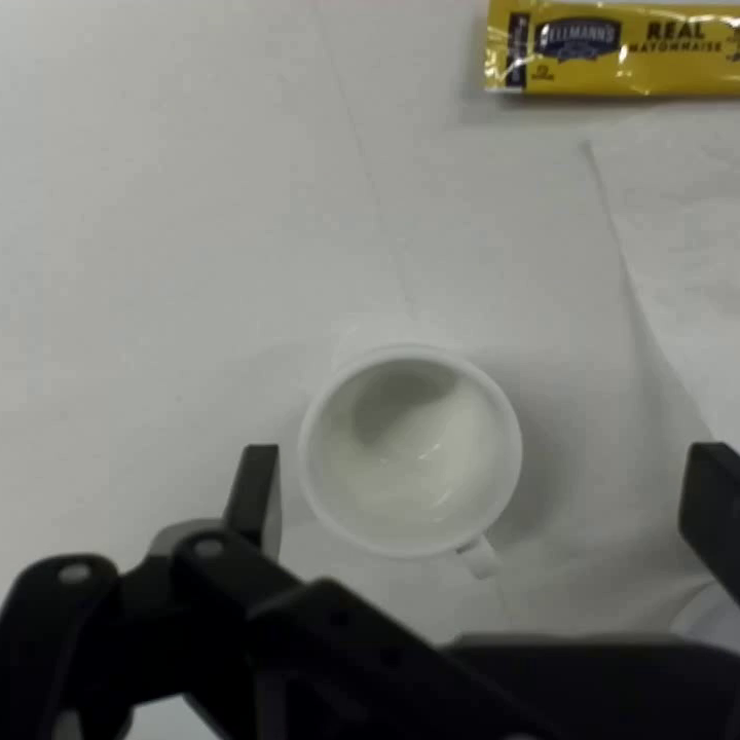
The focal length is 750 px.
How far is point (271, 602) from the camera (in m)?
0.095
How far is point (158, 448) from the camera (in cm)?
26.2
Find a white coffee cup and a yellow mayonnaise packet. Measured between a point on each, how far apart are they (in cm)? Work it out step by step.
White coffee cup: at (409, 440), depth ≈ 26.0 cm
Yellow mayonnaise packet: at (565, 47), depth ≈ 22.5 cm
Difference in the image plane ≈ 12.8 cm
Depth difference = 26.0 - 22.5 = 3.5 cm
Straight-line distance = √(difference in the image plane² + depth difference²) = √(12.8² + 3.5²) = 13.3 cm
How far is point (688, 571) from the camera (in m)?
0.269
